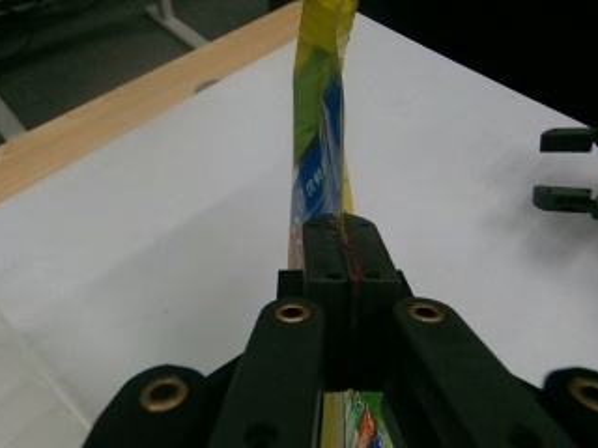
**Is the spot at (589, 264) in excess of 170 mm from the lens?
(A) Yes (B) No**
A

**Camera-to-spot at (71, 135) range?
(A) 423 mm (B) 636 mm**
A

**The spot at (210, 236) or the spot at (27, 49), which one's closer?
(A) the spot at (27, 49) (B) the spot at (210, 236)**
B

**Seen from the camera, which is farther off, the spot at (137, 47) or the spot at (185, 60)?
(A) the spot at (185, 60) (B) the spot at (137, 47)**
B

**Tell me how far into the scene the spot at (197, 234) sits, measured from the camera.
(A) 172 mm (B) 344 mm (C) 687 mm (D) 86 mm**
B

**Roughly how far is the spot at (27, 49) from the spot at (210, 236) in the actual scene?
(A) 7018 mm (B) 1632 mm (C) 3384 mm**
B

**The spot at (71, 135) and the spot at (137, 47): distance?
(A) 1329 mm (B) 786 mm**
A

**Any idea how far the spot at (185, 60) is from the spot at (589, 264)?
(A) 485 mm (B) 887 mm**
A

